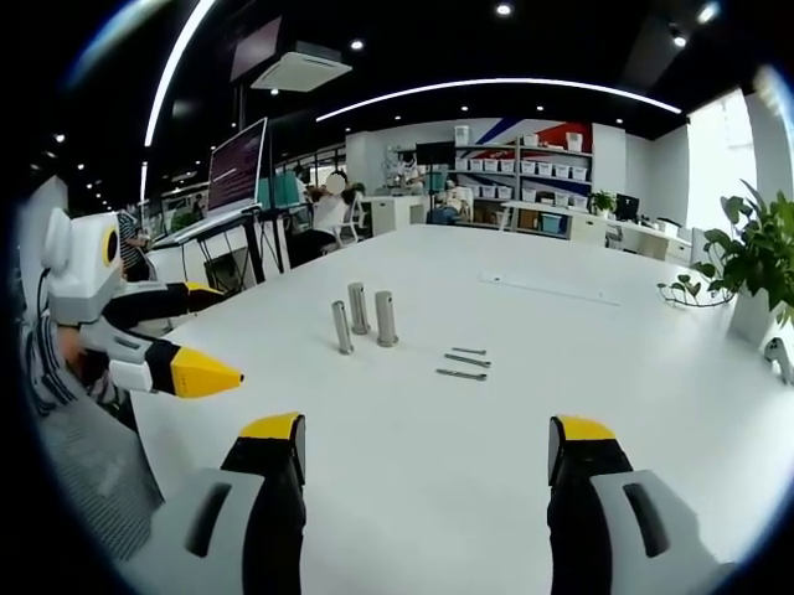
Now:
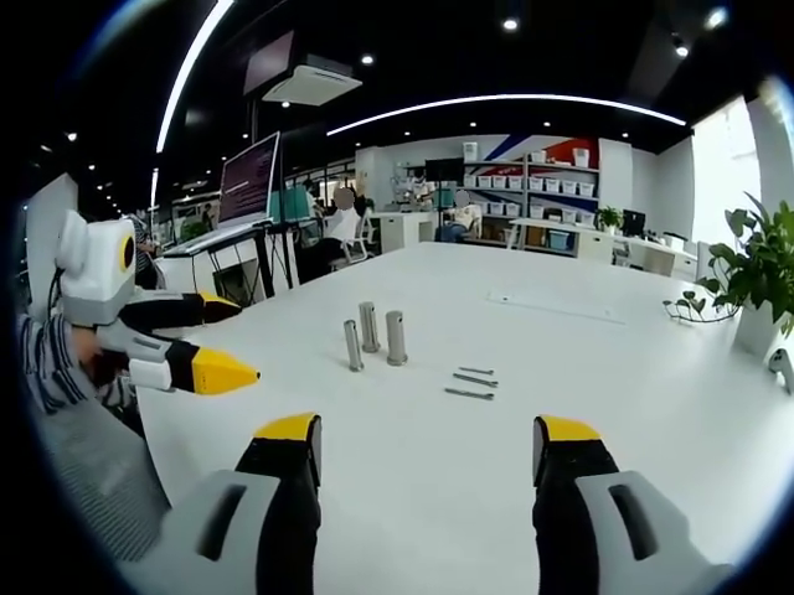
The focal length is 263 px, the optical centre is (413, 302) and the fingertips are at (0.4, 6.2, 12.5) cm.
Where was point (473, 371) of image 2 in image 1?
[465, 352]
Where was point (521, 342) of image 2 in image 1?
[514, 323]
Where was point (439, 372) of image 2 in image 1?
[431, 353]
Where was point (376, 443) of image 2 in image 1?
[367, 428]
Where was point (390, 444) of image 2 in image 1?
[381, 429]
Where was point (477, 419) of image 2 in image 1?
[470, 401]
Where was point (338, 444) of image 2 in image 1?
[328, 432]
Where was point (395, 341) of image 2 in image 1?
[385, 322]
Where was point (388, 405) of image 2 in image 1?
[379, 389]
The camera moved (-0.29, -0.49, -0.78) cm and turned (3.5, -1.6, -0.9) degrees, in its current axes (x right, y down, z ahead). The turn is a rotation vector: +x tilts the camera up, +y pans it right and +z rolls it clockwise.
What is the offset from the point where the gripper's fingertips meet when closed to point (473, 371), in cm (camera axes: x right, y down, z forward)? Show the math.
In image 1: (465, 352)
Lens distortion: small
Without the rotation = (465, 352) rotated by (-3.5, 1.6, 0.9) degrees = (473, 370)
Shift in y = 370 - 371 = -1 px, too small to triangulate
Estimated depth ≈ 29.5 cm
Right of the camera ≈ 7.1 cm
Down from the camera ≈ 8.1 cm
From the fingertips = (right, down, depth) - fingertips = (7.1, 8.1, 29.5) - (0.4, 6.2, 12.5) = (6.7, 1.9, 17.0) cm
If I closed now, would that point be between the fingertips? no
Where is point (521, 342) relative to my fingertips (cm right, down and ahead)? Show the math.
In image 1: (514, 323)
Lens distortion: small
Without the rotation = (514, 323) rotated by (-3.5, 1.6, 0.9) degrees = (523, 341)
Shift in x = 523 - 521 = 2 px, too small to triangulate
Estimated depth ≈ 34.9 cm
Right of the camera ≈ 15.4 cm
Down from the camera ≈ 5.7 cm
From the fingertips = (right, down, depth) - fingertips = (15.4, 5.7, 34.9) - (0.4, 6.2, 12.5) = (15.0, -0.5, 22.4) cm
If I closed now, would that point be between the fingertips? no
